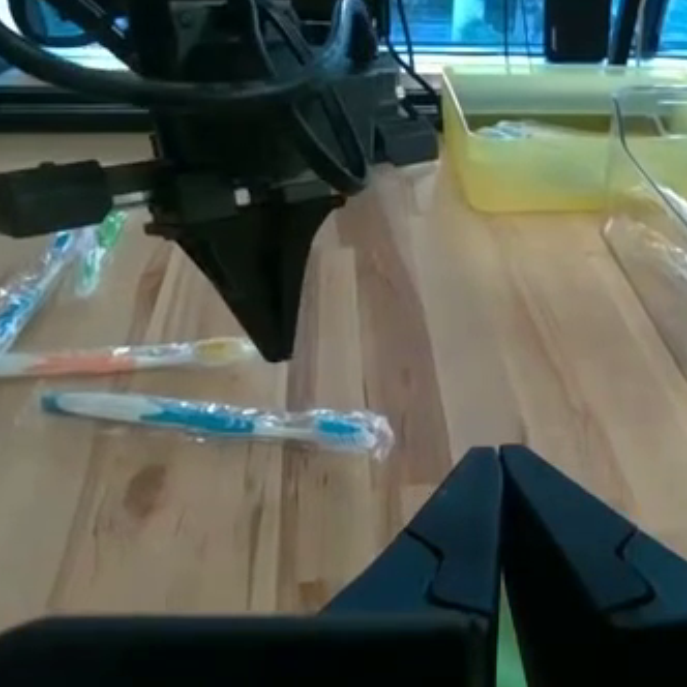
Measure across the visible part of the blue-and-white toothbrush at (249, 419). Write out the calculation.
Physical size ≈ 19.1 cm
Endpoints: (44, 394), (391, 437)
Size in the image = sqrt((391 - 44)^2 + (437 - 394)^2) = 350 px
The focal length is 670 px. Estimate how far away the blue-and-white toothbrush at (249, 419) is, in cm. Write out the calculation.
Depth = focal length * physical size / size in the image = 670 * 19.1 / 350 = 36.6 cm
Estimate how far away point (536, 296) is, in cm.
46.7
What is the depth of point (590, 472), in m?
0.347
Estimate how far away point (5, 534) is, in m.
0.299
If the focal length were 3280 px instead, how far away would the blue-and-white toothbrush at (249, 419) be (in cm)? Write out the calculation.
Depth = focal length * physical size / size in the image = 3280 * 19.1 / 350 = 179.0 cm
